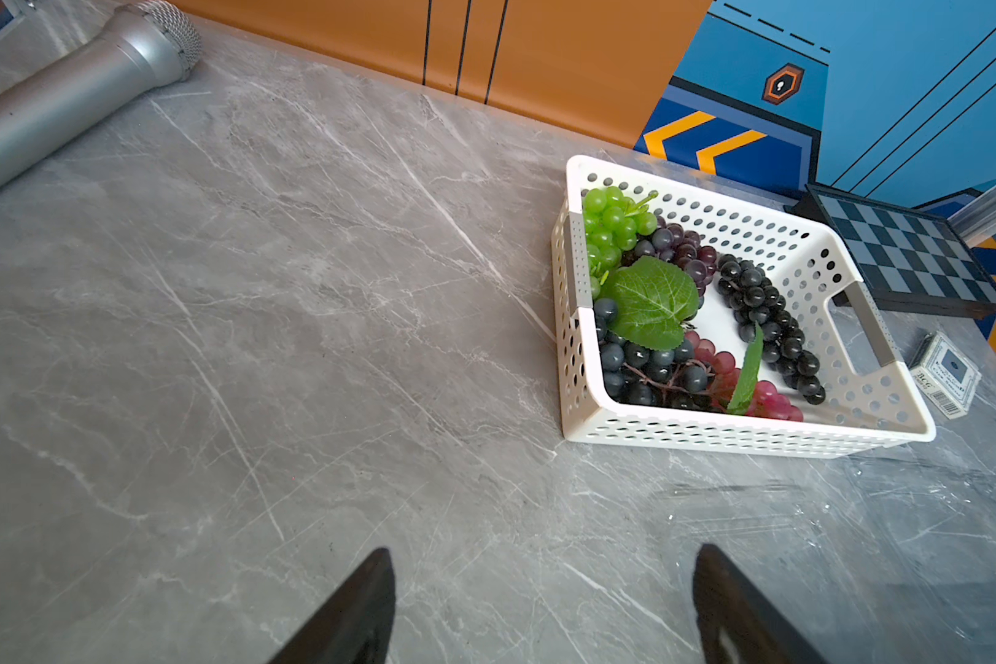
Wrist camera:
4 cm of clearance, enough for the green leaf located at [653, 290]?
no
